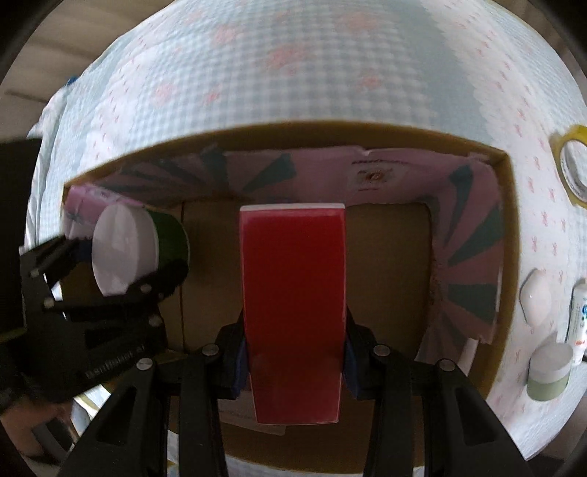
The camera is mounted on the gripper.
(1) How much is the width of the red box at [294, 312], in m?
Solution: 0.042 m
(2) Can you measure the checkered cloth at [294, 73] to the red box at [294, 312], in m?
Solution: 0.212 m
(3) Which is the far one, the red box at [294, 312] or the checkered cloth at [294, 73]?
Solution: The checkered cloth
